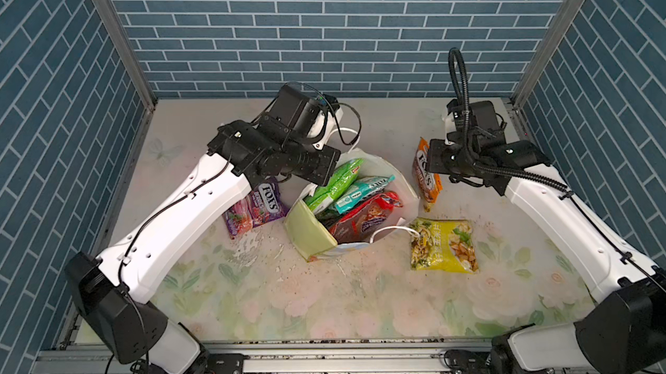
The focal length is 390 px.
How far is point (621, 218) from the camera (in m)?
0.852
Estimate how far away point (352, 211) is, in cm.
76.0
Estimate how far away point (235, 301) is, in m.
0.845
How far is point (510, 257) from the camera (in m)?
0.916
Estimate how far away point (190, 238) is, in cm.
45.9
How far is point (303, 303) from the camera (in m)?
0.844
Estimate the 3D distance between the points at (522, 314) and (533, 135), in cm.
58.3
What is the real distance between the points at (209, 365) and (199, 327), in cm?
8.1
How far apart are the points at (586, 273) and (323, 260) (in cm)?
55.7
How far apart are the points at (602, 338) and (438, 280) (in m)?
0.450
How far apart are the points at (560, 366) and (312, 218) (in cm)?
42.5
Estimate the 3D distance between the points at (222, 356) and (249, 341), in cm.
6.4
